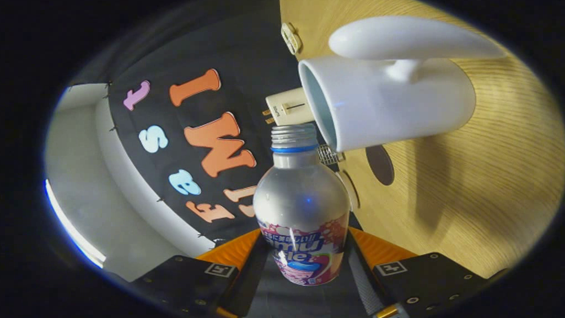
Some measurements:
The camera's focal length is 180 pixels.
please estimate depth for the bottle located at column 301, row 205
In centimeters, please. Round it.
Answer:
10 centimeters.
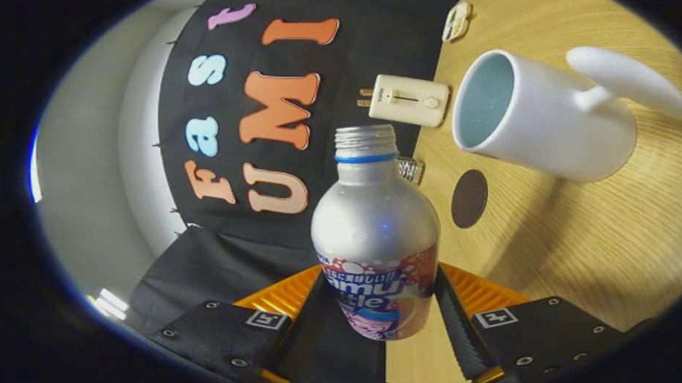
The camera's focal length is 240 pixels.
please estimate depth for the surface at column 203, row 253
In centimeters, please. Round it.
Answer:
121 centimeters.
